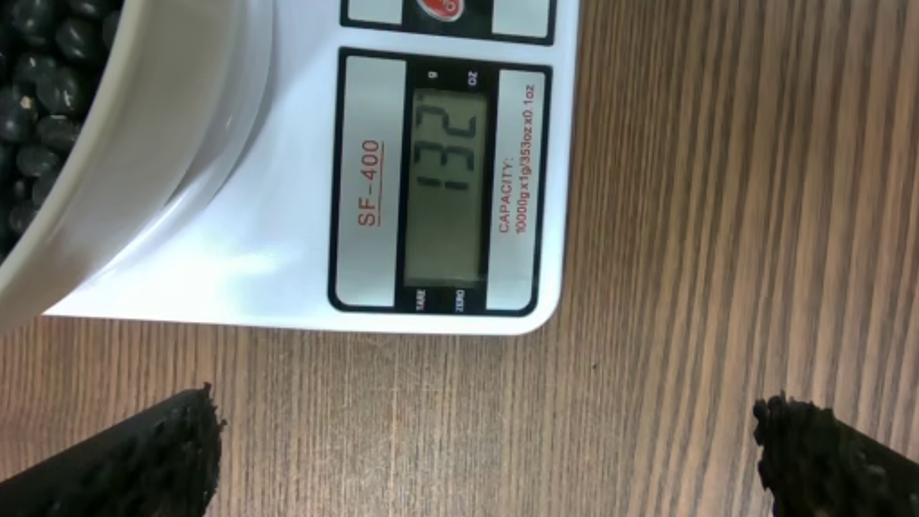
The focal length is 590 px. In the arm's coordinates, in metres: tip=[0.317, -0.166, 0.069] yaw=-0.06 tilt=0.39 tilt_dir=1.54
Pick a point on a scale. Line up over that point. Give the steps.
Scale: at (364, 217)
Spot straight below the gripper: (504, 328)
Offset right in the image ≈ -0.037 m
Offset up in the image ≈ 0.030 m
Image right, in the arm's axes = (cos(yaw), sin(yaw)) = (cos(-0.06), sin(-0.06)) = (0.998, -0.060)
Image up, in the arm's axes = (-sin(yaw), cos(yaw)) = (0.060, 0.998)
Move = offset right × image right + offset up × image up = -0.037 × (0.998, -0.060) + 0.030 × (0.060, 0.998) = (-0.035, 0.032) m
Target = tip + move = (0.317, -0.166) + (-0.035, 0.032) = (0.282, -0.134) m
Length of the move = √((-0.035)² + 0.032²) = 0.047 m
Already lined up (within 0.02 m)? 0.047 ≥ 0.02, so no
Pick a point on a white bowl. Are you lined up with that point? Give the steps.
White bowl: at (161, 89)
Spot straight below the gripper: (504, 328)
Offset right in the image ≈ -0.047 m
Offset up in the image ≈ 0.052 m
Image right, in the arm's axes = (cos(yaw), sin(yaw)) = (cos(-0.06), sin(-0.06)) = (0.998, -0.060)
Image up, in the arm's axes = (-sin(yaw), cos(yaw)) = (0.060, 0.998)
Move = offset right × image right + offset up × image up = -0.047 × (0.998, -0.060) + 0.052 × (0.060, 0.998) = (-0.044, 0.055) m
Target = tip + move = (0.317, -0.166) + (-0.044, 0.055) = (0.273, -0.111) m
Length of the move = √((-0.044)² + 0.055²) = 0.070 m
Lined up (within 0.02 m)? 0.070 ≥ 0.02, so no
